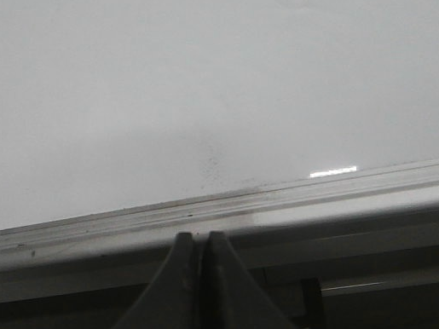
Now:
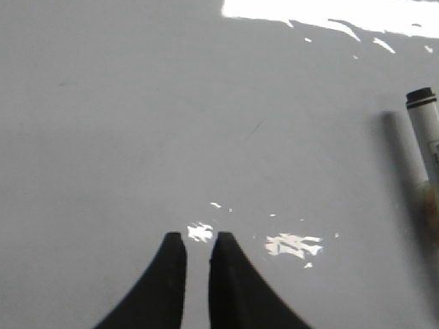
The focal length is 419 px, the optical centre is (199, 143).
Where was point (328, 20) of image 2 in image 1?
out of view
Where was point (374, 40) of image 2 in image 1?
out of view
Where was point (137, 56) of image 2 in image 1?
out of view
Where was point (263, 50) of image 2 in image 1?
out of view
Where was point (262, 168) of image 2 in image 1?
out of view
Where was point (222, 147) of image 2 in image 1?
out of view
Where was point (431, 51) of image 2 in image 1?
out of view
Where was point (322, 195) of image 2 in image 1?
out of view
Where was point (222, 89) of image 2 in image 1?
out of view
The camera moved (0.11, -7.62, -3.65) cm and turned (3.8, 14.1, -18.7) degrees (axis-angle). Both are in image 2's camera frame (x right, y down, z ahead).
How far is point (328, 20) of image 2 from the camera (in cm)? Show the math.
In image 1: out of view, so can't triangulate
Estimated depth ≈ 25.3 cm
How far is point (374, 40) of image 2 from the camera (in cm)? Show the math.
In image 1: out of view, so can't triangulate
Estimated depth ≈ 25.4 cm
